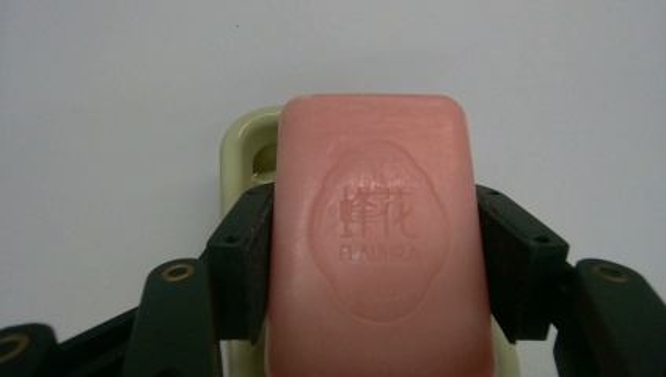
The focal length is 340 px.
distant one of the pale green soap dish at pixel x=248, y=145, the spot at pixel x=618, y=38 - The spot at pixel x=618, y=38
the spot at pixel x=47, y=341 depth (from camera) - 0.054 m
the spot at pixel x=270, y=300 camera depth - 0.077 m
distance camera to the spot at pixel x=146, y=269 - 0.141 m
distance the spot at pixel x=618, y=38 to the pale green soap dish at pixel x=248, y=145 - 0.232 m
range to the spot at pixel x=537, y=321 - 0.072 m
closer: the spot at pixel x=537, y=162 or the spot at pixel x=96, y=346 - The spot at pixel x=96, y=346
